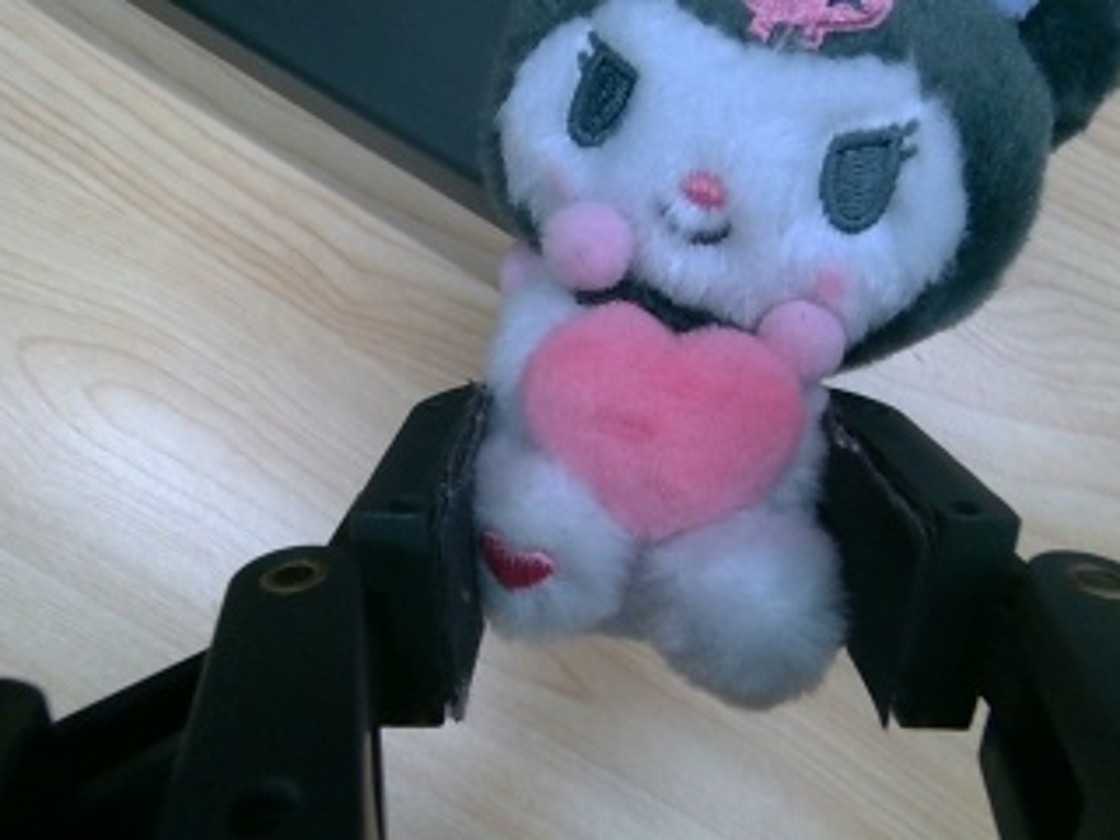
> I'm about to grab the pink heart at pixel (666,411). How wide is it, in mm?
25 millimeters wide.
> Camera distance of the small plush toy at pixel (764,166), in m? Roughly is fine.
I'd say 0.07 meters.
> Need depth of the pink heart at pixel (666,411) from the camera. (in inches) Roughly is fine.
3 inches.
